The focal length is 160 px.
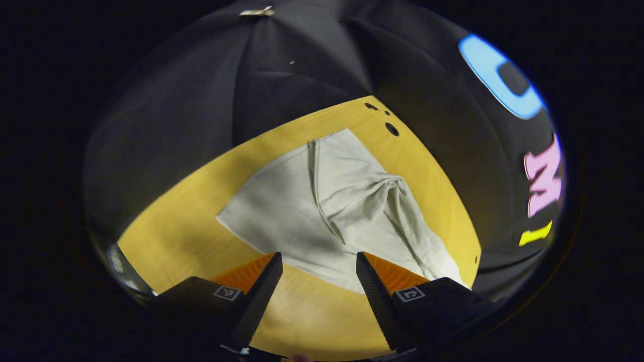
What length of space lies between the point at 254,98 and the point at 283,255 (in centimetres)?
50.4

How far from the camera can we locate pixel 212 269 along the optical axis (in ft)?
0.372

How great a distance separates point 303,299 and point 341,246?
3.52 inches

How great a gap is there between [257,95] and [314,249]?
510mm

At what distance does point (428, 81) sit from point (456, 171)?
35.8 centimetres

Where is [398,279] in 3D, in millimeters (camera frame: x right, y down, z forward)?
(51, 73, 81)

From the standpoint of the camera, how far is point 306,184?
0.208m

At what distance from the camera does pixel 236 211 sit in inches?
6.13

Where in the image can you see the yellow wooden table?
(176, 236)

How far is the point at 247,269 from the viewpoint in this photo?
0.096 metres

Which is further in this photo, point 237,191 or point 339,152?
point 339,152

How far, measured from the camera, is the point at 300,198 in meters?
0.195

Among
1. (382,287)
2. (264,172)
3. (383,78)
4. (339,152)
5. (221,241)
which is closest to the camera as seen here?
(382,287)

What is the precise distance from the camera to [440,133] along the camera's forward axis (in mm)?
388

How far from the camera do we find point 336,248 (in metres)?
0.183

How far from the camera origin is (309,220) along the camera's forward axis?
187 millimetres

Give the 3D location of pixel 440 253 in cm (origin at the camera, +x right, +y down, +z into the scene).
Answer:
(26.4, 17.5, 25.5)

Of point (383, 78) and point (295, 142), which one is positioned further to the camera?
point (383, 78)
